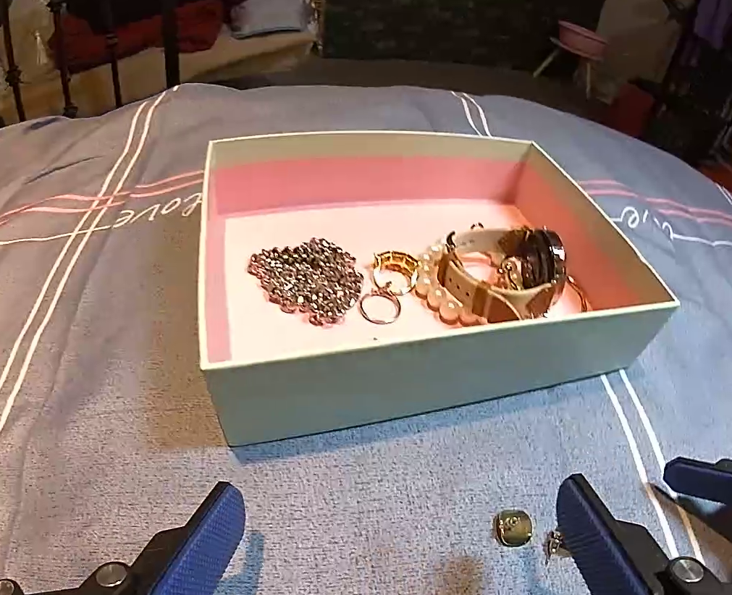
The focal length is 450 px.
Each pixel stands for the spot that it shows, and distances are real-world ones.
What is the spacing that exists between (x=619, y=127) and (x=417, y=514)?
2.180 metres

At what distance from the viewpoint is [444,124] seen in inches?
15.03

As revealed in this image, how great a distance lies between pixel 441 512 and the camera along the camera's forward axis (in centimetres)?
14.0

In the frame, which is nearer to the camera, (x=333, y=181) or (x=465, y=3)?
(x=333, y=181)

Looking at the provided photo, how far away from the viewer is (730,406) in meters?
0.179

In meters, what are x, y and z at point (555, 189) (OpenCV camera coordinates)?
(0.113, -0.069, 0.249)

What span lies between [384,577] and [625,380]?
15.5 cm

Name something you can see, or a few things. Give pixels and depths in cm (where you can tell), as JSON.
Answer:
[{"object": "watch", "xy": [518, 278], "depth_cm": 22.5}, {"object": "pearl strand", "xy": [439, 301]}, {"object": "grey-blue quilt", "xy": [40, 395], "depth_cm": 16.6}, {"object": "open box", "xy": [402, 372], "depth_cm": 14.5}]

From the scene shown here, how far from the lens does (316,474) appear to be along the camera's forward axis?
148mm

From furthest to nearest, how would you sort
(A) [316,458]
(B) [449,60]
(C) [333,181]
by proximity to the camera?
1. (B) [449,60]
2. (C) [333,181]
3. (A) [316,458]

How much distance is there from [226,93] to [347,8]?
2089 millimetres

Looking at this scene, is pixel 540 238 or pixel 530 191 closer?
pixel 540 238

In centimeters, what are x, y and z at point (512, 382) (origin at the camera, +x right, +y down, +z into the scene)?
(6.0, 3.4, 17.3)

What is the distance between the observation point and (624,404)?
18.4 centimetres

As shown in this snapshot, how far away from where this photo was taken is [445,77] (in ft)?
7.005

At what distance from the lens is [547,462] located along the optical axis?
0.521ft

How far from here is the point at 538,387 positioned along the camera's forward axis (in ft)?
0.608

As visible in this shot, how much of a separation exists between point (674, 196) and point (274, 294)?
389mm
